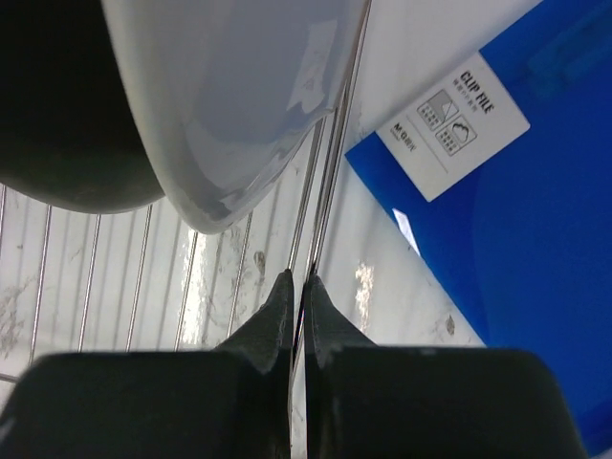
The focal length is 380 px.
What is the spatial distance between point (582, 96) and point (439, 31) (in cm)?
9.1

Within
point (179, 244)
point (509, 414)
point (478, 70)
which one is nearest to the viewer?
point (509, 414)

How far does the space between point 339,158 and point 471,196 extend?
0.084 metres

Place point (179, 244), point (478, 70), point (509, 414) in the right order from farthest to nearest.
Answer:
1. point (179, 244)
2. point (478, 70)
3. point (509, 414)

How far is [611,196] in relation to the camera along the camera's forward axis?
8.69 inches

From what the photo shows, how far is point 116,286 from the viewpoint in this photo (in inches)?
9.83

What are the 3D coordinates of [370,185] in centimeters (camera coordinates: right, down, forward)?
(4.0, -2.8, 22.9)

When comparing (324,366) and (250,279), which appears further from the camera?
(250,279)

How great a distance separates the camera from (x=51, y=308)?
25.4 centimetres

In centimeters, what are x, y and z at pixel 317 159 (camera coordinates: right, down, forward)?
(0.8, -4.4, 23.3)

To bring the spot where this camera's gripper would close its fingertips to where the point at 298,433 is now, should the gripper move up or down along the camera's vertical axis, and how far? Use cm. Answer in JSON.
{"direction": "down", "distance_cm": 3.3}

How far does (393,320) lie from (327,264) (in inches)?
2.21

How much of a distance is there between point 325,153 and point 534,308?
162mm

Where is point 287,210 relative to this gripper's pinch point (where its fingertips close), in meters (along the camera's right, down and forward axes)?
(-0.009, -0.033, 0.089)

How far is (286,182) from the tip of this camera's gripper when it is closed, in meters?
0.101

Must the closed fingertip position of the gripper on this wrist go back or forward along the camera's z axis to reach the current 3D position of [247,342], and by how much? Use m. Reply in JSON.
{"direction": "back", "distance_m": 0.067}

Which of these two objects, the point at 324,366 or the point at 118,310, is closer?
the point at 324,366

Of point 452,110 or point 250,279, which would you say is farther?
point 250,279

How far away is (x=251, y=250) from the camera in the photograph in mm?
242

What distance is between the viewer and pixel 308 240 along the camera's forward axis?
0.783 ft

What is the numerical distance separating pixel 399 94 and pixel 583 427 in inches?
9.48

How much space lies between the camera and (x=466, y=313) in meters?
0.235

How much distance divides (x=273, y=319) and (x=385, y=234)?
6.01 inches

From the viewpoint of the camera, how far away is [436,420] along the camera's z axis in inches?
1.20

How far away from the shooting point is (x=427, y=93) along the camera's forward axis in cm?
21.8

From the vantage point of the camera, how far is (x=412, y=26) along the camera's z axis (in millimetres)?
222

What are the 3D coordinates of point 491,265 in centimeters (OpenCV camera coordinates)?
(11.6, 2.2, 23.1)
